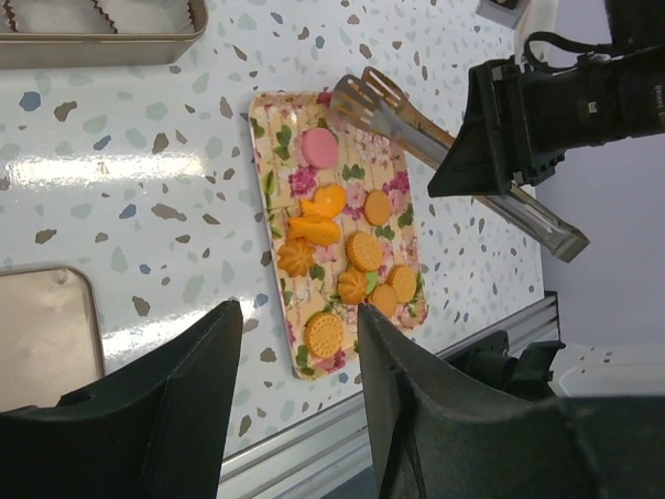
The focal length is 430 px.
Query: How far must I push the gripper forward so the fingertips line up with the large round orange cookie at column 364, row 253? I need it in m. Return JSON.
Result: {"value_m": 0.227}
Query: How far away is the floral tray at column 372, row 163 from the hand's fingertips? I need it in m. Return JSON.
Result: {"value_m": 0.395}
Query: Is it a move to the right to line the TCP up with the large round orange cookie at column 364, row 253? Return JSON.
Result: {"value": true}
